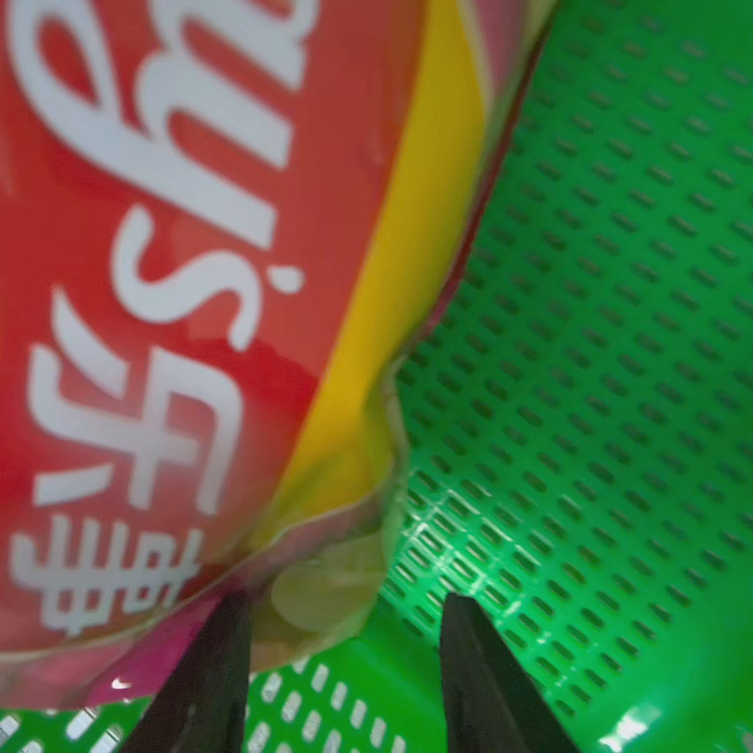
[INFO] the green basket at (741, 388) L/R of the fingertips: right
[INFO] gripper line to the green basket, vertical (wrist cam) (centimetres): up: 1.8
[INFO] jaw tips to the green basket forward along the gripper's pointing direction (centimetres): 4.8
